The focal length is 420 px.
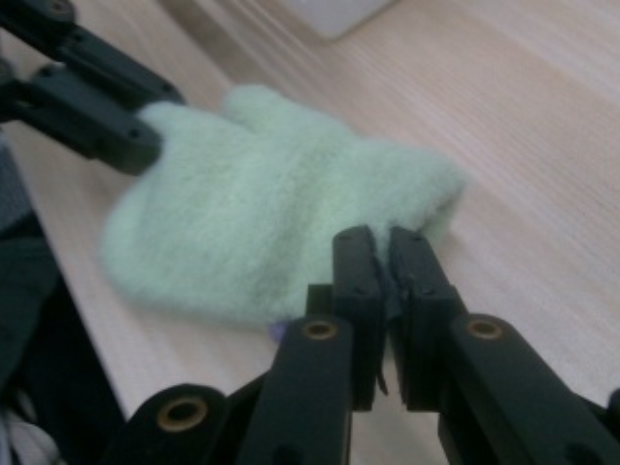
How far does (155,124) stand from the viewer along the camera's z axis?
0.400 ft

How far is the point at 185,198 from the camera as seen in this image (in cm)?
12.7

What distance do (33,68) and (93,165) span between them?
79mm

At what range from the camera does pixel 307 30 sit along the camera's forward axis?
187 millimetres

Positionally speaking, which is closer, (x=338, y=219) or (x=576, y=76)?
(x=338, y=219)

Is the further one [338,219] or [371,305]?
[338,219]

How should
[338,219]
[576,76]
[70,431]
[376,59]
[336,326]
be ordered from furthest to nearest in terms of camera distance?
[70,431] → [376,59] → [576,76] → [338,219] → [336,326]

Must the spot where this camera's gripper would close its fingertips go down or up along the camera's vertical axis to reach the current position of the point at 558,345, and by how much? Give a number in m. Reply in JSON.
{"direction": "down", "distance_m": 0.025}

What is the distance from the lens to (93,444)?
21.9 cm

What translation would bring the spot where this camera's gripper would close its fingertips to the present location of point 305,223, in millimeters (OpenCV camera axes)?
(-17, -9, 1)

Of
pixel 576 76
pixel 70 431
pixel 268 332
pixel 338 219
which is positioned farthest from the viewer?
pixel 70 431

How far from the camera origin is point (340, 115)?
0.537 feet

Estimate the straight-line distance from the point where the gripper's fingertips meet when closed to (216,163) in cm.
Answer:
4.9

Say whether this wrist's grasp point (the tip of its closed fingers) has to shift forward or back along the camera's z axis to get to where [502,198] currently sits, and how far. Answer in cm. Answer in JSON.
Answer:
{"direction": "forward", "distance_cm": 2.3}

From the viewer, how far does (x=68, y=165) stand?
18.5cm

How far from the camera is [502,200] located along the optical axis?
134mm

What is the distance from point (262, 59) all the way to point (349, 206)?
113mm

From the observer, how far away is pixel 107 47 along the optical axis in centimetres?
13.8

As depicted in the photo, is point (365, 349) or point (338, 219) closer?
point (365, 349)

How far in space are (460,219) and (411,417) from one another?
6.3 centimetres

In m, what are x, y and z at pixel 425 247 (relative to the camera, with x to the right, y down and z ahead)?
(0.025, 0.003, 0.089)

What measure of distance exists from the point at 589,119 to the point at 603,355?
8.0 cm

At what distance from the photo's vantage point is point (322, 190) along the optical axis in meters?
0.11

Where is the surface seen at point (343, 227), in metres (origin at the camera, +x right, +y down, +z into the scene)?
(0.008, -0.001, 0.101)

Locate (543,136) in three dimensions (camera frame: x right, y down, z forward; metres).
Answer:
(0.081, -0.033, 0.140)

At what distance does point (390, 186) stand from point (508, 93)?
8.5 cm

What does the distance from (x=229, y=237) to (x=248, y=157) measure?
0.02 m
